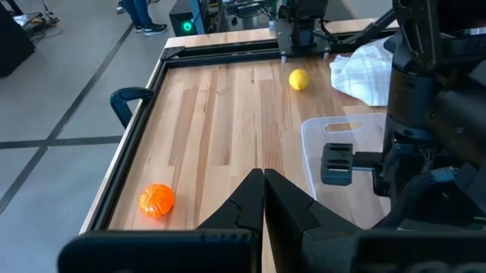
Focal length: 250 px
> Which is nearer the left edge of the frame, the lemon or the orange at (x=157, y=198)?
The orange
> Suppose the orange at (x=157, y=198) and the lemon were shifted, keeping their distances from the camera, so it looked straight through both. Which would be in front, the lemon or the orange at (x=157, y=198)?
The orange
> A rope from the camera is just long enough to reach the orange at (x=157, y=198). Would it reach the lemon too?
No
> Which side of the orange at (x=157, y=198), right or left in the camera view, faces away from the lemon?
Left
